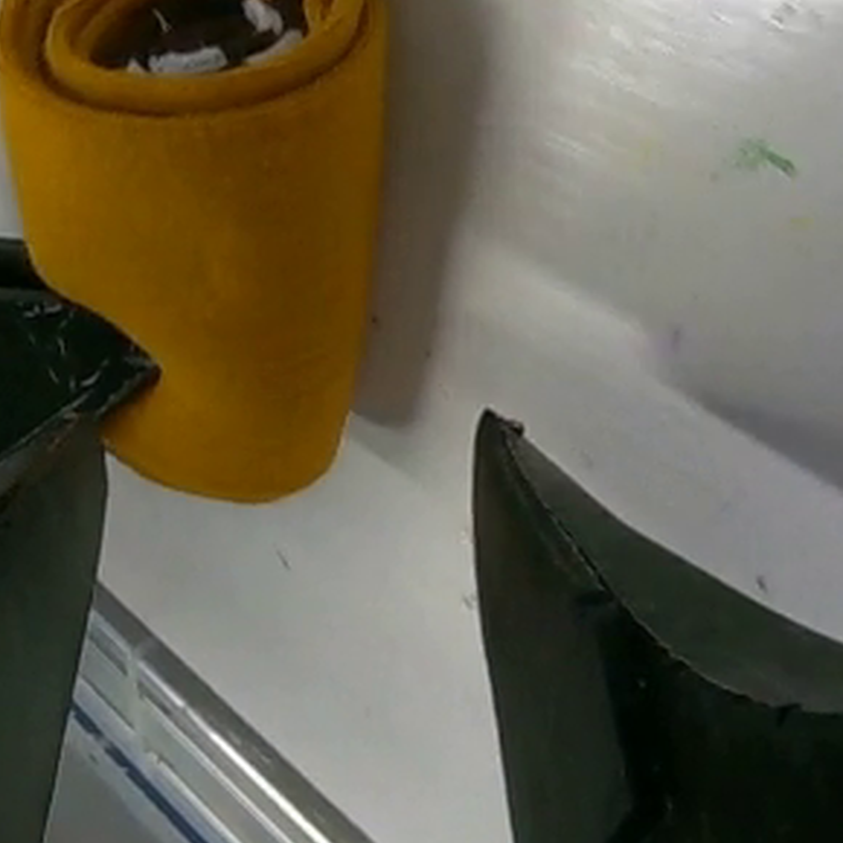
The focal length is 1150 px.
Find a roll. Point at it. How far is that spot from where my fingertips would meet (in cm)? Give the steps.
Where the fingertips would meet: pixel (285, 447), depth ≈ 14.9 cm
Roll: pixel (190, 33), depth ≈ 16.3 cm
Forward = object depth − fingertip depth = 16.3 − 14.9 = 1.4 cm
Right of the fingertips ≈ -1.4 cm
Down from the fingertips ≈ -5.7 cm
Total distance = √(forward² + right² + down²) = √(1.4² + (-1.4)² + (-5.7)²) = 6.0 cm
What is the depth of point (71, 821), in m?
0.470
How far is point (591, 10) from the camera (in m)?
0.143
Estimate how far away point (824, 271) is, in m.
0.135
